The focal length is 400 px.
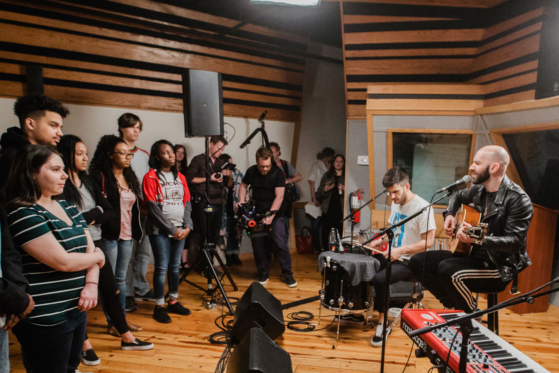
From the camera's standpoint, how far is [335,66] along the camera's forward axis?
7.48m

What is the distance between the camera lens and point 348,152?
601 centimetres

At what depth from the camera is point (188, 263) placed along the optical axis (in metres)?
5.52

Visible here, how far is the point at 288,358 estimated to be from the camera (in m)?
2.48

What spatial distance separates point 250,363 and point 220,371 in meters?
1.06

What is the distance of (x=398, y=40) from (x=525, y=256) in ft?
10.9

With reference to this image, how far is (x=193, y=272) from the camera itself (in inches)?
228

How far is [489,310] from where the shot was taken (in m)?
1.18

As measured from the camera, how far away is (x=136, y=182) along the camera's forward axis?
3.92m

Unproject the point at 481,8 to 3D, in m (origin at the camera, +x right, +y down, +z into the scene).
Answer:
(2.35, -2.03, 4.70)

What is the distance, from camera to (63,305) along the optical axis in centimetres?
195

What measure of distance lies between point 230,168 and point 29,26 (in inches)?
101

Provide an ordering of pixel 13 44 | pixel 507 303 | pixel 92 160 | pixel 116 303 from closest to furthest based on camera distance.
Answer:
pixel 507 303
pixel 116 303
pixel 92 160
pixel 13 44

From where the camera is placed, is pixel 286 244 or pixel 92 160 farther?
pixel 286 244

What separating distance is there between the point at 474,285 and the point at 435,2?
3.45 metres

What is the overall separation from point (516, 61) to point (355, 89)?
208 cm

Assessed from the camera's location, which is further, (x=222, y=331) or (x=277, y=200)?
(x=277, y=200)

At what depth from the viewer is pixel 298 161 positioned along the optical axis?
751 cm

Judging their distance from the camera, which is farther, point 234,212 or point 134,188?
point 234,212

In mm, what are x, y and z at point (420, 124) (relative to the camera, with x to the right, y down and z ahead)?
(1792, -765, 5017)

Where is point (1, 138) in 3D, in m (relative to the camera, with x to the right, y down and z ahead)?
(-1.88, -0.30, 3.03)

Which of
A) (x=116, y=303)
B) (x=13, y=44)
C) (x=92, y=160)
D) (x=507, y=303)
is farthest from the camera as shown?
(x=13, y=44)

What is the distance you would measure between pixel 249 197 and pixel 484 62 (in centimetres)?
329
